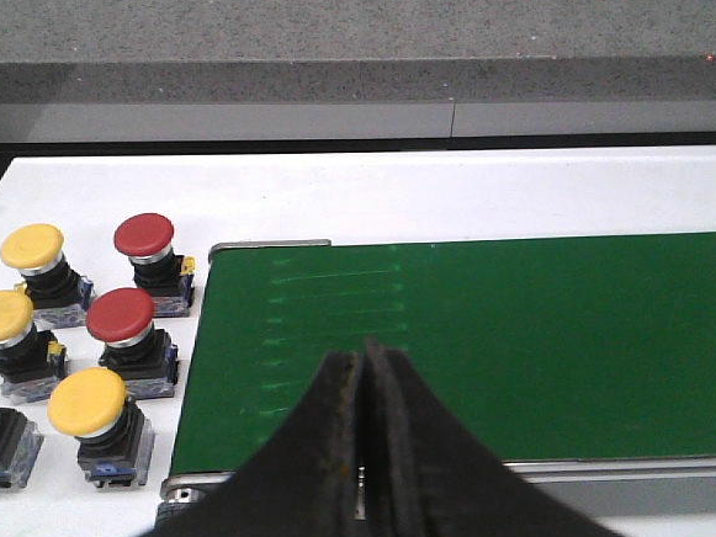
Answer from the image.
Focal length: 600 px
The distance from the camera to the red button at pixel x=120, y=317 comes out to 348 mm.
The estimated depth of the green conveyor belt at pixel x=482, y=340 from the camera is 339 mm.
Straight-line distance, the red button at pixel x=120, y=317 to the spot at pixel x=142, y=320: 13 mm.
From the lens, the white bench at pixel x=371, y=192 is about 529 mm away.
